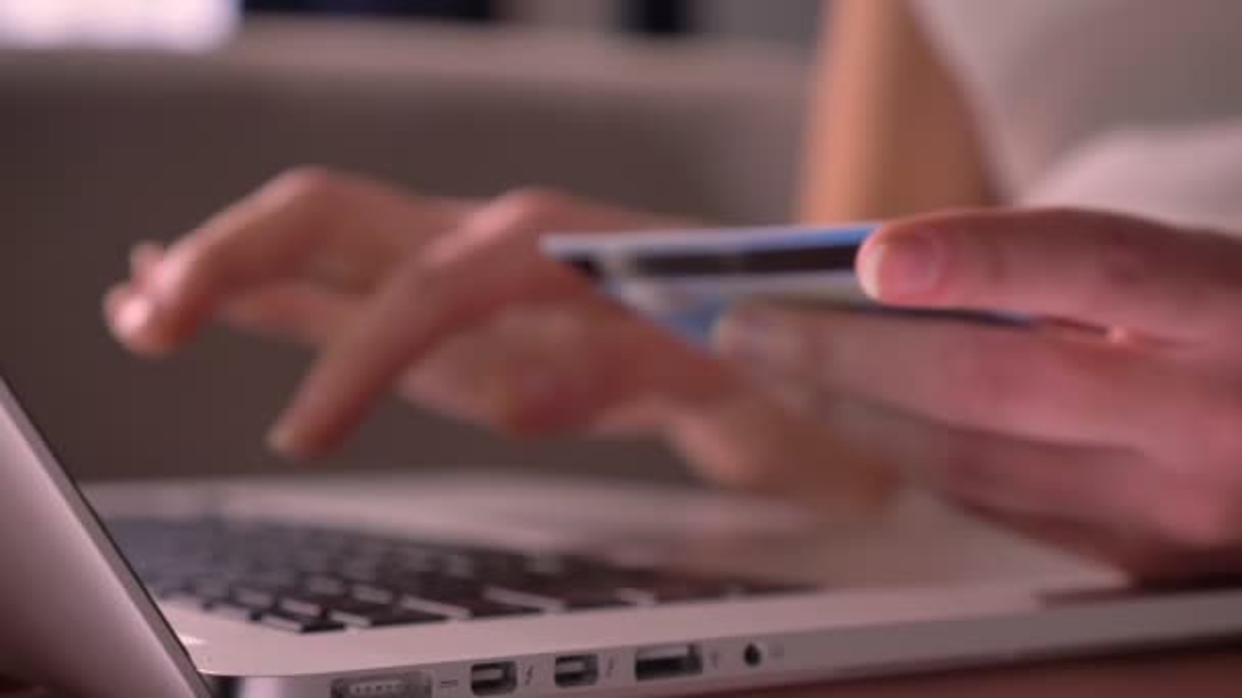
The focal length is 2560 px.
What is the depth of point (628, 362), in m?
0.712
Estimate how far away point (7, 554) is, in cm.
41.6
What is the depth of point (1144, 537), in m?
0.509
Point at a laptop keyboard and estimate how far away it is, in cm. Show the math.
Position in the image: (385, 574)
Edges: (127, 556), (789, 592)
Size in pixels = √((789 − 127)² + (592 − 556)²) = 663 px
Real size ≈ 13.5 cm
Distance from the camera = focal length × real size ÷ size in pixels = 2560 × 13.5 ÷ 663 = 52.1 cm
